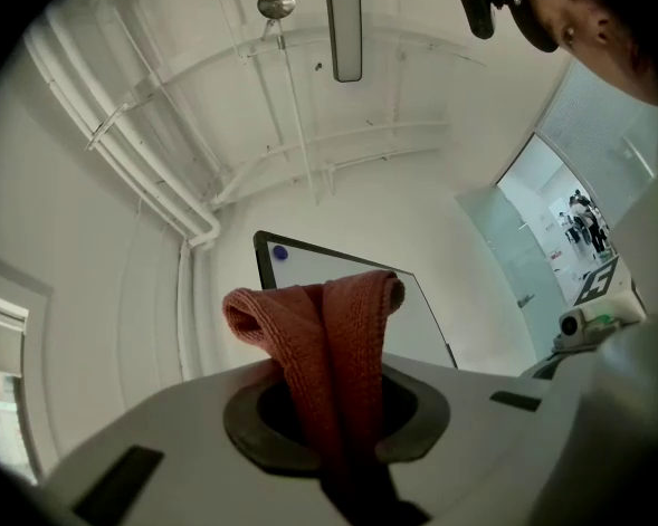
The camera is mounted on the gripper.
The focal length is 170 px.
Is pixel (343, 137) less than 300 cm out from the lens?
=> yes
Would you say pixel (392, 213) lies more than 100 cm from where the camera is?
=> yes
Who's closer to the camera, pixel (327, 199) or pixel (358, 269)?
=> pixel (358, 269)
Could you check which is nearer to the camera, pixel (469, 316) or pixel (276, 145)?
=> Pixel (469, 316) is nearer the lens.
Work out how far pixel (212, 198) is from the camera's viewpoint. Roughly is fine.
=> I'd estimate 145 cm.
